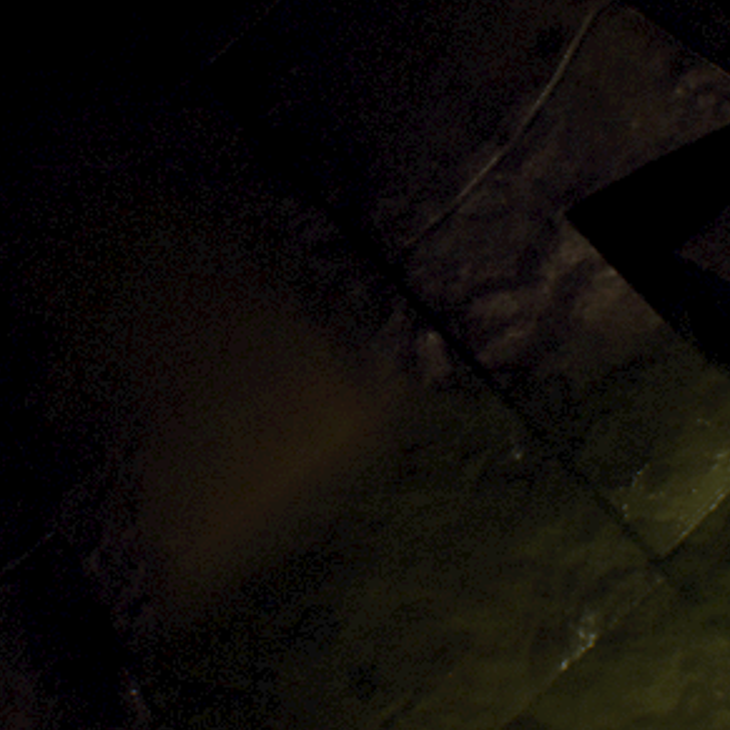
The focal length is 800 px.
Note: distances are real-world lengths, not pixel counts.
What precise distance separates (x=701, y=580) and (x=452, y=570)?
79 centimetres

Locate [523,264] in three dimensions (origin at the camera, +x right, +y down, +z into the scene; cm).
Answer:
(61, -41, 315)

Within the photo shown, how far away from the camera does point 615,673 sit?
2.83 metres

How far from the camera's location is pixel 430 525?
10.1 feet

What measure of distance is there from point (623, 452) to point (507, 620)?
695 millimetres

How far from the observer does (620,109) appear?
10.1 ft

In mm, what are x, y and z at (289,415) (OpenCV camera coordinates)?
(-310, 176, 3258)

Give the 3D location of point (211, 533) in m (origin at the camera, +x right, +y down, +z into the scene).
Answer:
(-0.60, 0.61, 3.17)

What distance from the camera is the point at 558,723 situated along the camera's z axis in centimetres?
282

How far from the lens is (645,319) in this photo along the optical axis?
9.87 ft

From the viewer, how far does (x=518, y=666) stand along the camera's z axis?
9.59 feet

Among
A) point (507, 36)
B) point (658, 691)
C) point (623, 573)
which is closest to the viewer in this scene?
point (658, 691)

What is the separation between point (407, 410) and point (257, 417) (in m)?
0.60

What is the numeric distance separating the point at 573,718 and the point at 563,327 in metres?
1.27

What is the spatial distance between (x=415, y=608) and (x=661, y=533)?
2.84 feet

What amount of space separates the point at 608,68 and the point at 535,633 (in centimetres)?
208

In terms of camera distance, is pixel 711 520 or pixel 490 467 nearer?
pixel 711 520

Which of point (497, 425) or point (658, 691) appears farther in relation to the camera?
point (497, 425)

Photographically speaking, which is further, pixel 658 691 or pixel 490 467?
pixel 490 467

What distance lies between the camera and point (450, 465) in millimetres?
3124

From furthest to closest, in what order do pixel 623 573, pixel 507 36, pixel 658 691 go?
pixel 507 36 → pixel 623 573 → pixel 658 691

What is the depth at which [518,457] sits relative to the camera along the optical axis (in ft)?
10.2

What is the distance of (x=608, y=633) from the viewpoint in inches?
115
